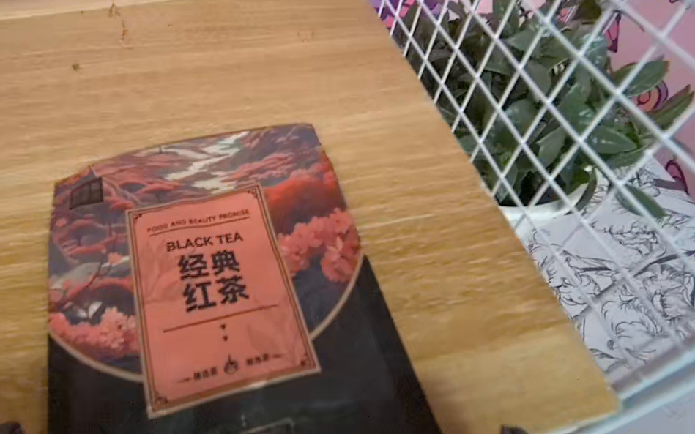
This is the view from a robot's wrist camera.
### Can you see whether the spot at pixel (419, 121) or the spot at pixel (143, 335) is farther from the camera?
That's the spot at pixel (419, 121).

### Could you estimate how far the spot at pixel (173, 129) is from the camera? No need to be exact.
Estimated at 15 cm.

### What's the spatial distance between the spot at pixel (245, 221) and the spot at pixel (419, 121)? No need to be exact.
Roughly 7 cm in a straight line.

